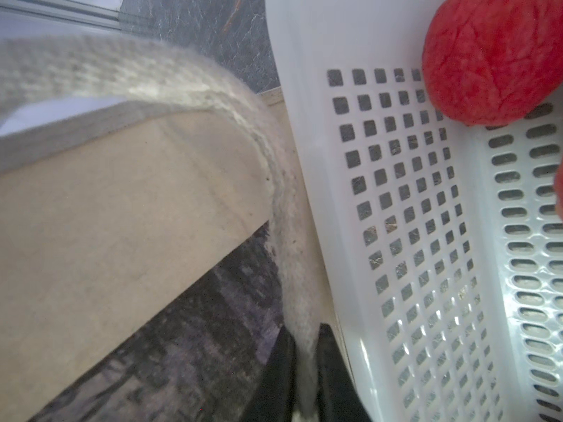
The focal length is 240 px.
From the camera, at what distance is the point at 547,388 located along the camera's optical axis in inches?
5.11

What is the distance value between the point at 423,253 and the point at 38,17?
0.802m

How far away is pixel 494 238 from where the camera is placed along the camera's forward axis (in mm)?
130

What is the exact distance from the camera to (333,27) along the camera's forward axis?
88 millimetres

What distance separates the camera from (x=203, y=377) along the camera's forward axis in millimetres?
130

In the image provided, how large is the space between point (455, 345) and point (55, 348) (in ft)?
0.608

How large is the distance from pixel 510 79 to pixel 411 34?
0.048 meters

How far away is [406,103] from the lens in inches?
4.23

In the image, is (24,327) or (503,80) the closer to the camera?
(503,80)

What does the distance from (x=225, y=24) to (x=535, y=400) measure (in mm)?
412

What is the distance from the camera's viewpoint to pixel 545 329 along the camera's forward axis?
12.3 centimetres

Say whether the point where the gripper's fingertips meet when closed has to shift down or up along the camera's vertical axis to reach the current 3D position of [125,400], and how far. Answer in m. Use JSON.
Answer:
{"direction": "down", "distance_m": 0.029}

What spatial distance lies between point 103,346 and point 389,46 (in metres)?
0.178

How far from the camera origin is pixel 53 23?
54.0 centimetres

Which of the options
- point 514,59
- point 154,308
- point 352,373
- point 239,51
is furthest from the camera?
point 239,51

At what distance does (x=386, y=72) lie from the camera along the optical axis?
0.102m

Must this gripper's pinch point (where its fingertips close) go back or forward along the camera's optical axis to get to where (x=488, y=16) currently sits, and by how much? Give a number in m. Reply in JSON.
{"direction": "back", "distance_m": 0.022}

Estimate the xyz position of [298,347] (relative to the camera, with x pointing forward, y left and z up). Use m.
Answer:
(0.081, -0.006, -0.043)

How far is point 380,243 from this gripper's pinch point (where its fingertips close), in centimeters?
4.9

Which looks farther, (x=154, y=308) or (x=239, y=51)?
(x=239, y=51)

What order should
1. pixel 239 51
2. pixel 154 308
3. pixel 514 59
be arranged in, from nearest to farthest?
pixel 514 59, pixel 154 308, pixel 239 51

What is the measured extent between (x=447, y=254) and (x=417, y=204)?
35 millimetres

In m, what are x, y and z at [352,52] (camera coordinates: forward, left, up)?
(0.093, -0.029, 0.061)

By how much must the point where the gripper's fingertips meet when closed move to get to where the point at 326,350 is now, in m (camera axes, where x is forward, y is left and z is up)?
(-0.018, -0.007, 0.005)

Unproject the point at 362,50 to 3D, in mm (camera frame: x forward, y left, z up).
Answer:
(95, -35, 63)

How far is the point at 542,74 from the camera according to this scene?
0.073 metres
